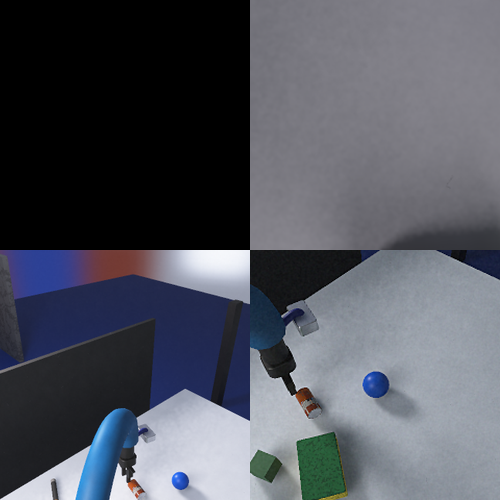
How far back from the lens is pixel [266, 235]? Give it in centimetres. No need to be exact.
~18 cm
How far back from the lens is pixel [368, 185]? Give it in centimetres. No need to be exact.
~18 cm
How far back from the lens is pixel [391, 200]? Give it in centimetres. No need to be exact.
~18 cm
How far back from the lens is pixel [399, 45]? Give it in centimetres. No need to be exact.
~19 cm
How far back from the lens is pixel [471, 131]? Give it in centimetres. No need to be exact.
~19 cm
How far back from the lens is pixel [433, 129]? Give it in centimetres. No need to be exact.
~19 cm
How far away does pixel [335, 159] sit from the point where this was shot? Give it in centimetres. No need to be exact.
~18 cm
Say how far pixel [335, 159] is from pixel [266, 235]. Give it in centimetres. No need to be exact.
~4 cm
